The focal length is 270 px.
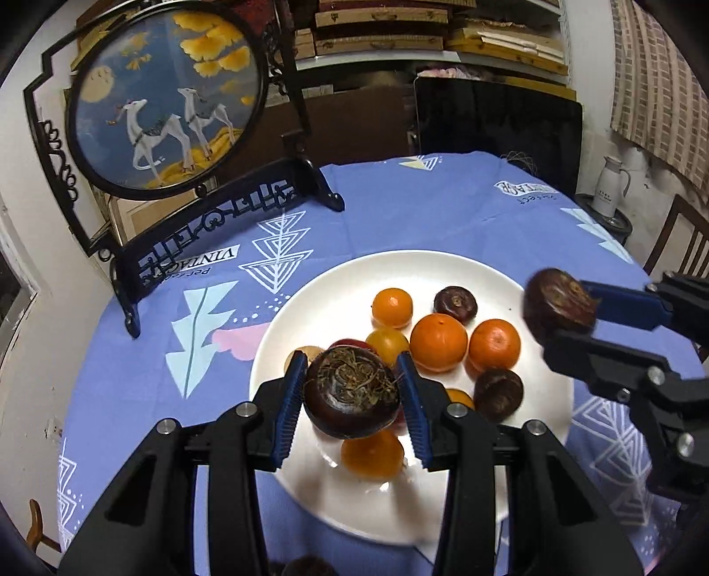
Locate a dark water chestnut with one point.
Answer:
[352, 392]

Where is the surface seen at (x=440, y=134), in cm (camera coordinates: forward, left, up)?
(93.5, -36.3, 63.6)

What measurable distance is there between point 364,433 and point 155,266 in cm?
40.2

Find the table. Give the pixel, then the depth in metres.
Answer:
(399,208), 0.405 metres

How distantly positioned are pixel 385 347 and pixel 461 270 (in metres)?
0.121

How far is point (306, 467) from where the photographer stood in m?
0.155

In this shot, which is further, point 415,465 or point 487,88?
point 487,88

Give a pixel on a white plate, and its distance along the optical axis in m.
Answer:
(443, 270), 0.263 m

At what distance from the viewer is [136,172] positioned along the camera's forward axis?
0.256 m

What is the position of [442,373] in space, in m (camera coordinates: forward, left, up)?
(0.206, -0.074, -0.067)

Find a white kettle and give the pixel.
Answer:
(611,186)

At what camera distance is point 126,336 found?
0.288 metres

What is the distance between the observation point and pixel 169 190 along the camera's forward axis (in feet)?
0.980

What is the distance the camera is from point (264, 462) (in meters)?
0.062

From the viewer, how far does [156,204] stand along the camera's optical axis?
95.7 cm

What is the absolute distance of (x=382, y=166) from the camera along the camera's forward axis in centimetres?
53.7

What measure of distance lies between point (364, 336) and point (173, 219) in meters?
0.318

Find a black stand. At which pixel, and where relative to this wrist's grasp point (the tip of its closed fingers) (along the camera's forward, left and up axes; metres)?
[168,98], offset (0.098, 0.241, 0.290)

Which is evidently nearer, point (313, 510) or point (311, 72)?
point (313, 510)

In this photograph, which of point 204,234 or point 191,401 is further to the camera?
point 204,234

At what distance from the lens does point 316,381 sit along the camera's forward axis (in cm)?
9.8

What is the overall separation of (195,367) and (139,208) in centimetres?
117.8
